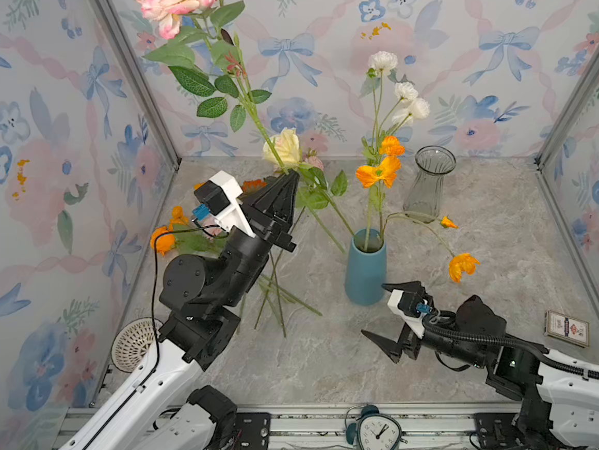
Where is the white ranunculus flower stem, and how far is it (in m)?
(405, 105), 0.769 m
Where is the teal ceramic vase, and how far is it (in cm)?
(366, 274), 90.1 cm
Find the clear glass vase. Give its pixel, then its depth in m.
(422, 201), 1.114 m
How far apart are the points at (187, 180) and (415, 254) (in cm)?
71.3
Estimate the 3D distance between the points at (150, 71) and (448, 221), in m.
0.879
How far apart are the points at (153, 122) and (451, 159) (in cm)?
83.0
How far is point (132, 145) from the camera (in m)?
1.039
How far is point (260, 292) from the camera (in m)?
0.949
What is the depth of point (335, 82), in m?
1.063
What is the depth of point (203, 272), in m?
0.445
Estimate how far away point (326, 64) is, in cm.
102.1
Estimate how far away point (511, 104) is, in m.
1.118
